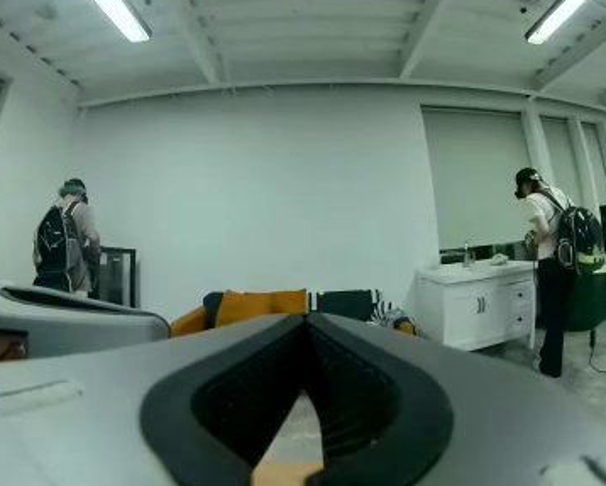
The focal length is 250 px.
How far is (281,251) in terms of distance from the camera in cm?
239.1

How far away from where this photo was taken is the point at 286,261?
238.9 centimetres

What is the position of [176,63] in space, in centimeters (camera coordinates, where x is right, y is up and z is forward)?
(-136.8, 184.0, 210.9)

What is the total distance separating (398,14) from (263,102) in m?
1.573

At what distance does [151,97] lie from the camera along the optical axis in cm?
240.9

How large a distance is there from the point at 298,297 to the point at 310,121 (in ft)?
5.601

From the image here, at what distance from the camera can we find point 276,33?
178.1 cm

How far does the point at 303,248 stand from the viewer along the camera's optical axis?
2387 mm

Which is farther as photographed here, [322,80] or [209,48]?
[322,80]

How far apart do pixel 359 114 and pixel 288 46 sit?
0.999m

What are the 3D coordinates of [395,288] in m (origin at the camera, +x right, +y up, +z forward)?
(0.856, -0.445, 2.356)

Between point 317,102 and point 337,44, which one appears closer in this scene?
point 337,44

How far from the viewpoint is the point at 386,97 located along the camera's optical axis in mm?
2373

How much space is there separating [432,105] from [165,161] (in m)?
3.024

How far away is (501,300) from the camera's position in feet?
6.097

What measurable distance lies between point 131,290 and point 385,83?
3.445 m

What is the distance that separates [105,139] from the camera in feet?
7.954

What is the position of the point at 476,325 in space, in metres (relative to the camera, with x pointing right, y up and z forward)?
(1.387, -0.725, 1.864)

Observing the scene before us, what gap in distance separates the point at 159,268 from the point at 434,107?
3423mm

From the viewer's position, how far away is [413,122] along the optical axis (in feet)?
7.783
